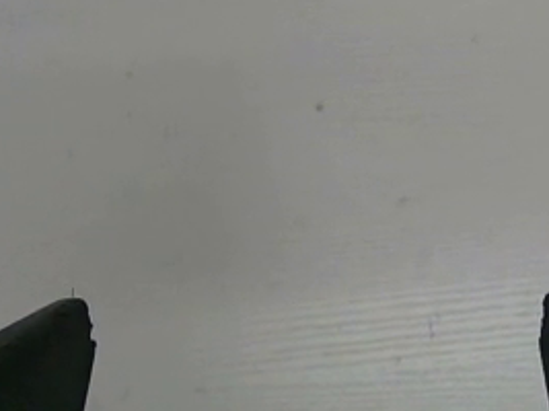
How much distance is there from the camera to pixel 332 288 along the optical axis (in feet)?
1.168

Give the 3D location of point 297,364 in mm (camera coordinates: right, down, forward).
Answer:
(10, 68, 347)

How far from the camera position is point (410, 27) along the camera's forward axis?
393 mm

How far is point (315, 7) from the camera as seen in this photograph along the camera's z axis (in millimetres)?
400

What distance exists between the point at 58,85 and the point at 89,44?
25 millimetres

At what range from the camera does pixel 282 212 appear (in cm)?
36.9

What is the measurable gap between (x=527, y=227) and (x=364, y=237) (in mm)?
73

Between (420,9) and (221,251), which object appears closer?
(221,251)

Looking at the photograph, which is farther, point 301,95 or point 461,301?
point 301,95

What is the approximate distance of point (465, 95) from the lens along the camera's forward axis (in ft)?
1.245

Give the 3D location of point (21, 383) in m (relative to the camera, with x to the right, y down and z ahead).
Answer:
(-0.036, 0.026, 0.120)

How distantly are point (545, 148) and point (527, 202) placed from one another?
0.028 metres

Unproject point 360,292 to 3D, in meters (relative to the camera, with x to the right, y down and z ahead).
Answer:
(0.038, 0.038, 0.354)

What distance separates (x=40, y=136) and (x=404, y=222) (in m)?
0.174

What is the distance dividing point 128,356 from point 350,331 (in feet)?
0.314

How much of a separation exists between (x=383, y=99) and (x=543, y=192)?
0.086m

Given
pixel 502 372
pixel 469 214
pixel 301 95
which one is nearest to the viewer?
pixel 502 372

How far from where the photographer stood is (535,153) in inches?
14.49

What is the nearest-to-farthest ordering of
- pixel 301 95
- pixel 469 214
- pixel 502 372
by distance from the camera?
1. pixel 502 372
2. pixel 469 214
3. pixel 301 95

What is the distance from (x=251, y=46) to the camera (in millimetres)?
396

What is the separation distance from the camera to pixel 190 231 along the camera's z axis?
369 mm

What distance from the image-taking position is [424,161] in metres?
0.371
